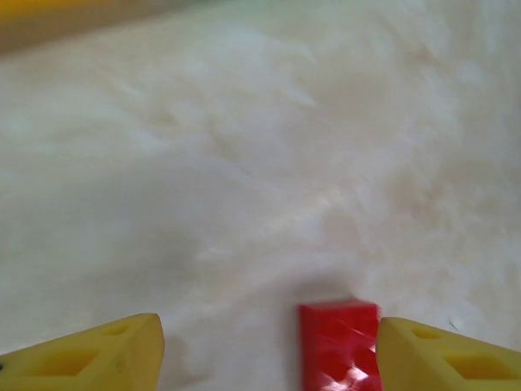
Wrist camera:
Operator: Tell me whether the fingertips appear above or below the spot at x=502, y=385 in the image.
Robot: Above.
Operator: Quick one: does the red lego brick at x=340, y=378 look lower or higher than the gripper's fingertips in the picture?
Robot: Lower.
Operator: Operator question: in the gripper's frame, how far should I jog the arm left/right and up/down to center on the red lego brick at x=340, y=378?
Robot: Right 30mm, then down 56mm.
